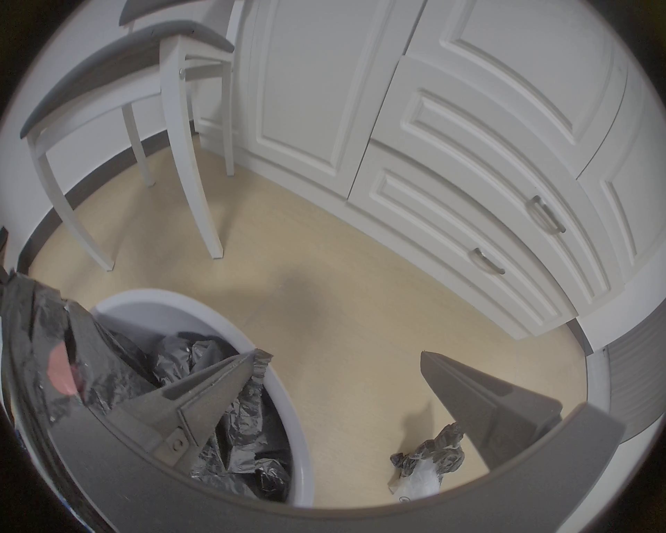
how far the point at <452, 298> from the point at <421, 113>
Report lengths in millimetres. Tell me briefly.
Approximately 493 millimeters.

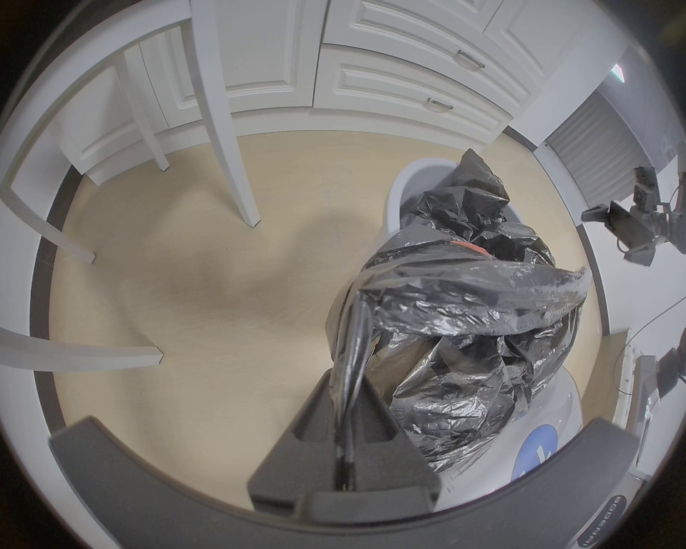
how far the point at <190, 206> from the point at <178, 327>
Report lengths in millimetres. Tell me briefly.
Approximately 272 millimeters.

